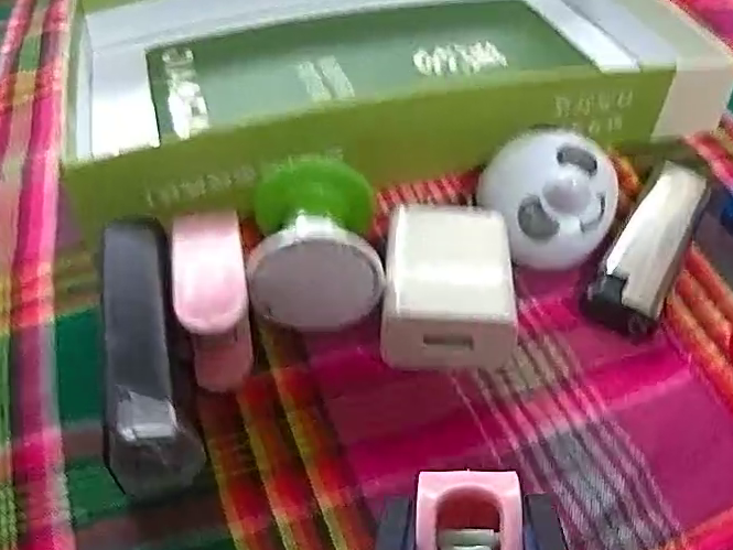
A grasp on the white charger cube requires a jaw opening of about thirty-one millimetres.
